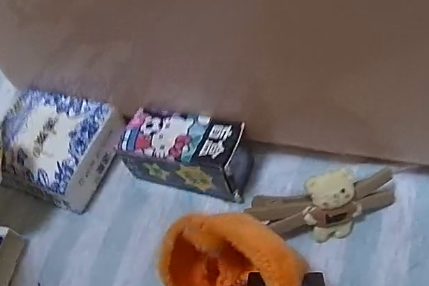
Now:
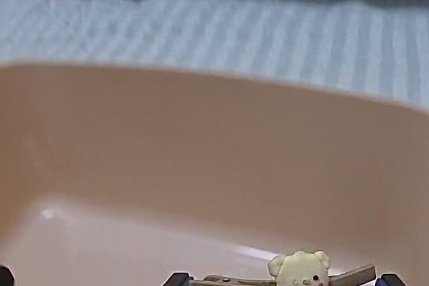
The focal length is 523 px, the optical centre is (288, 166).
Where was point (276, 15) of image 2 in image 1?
out of view
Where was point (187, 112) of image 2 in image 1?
out of view
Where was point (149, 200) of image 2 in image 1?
out of view
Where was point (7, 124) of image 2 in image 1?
out of view
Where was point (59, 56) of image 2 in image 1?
out of view
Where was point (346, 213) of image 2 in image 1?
out of view
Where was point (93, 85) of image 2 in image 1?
out of view
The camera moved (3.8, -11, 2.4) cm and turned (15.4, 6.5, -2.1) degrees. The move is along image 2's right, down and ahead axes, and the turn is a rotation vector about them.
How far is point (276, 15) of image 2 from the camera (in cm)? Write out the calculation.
In image 1: out of view, so can't triangulate
Depth ≈ 56.0 cm
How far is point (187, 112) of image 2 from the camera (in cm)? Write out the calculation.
In image 1: out of view, so can't triangulate
Depth ≈ 27.8 cm
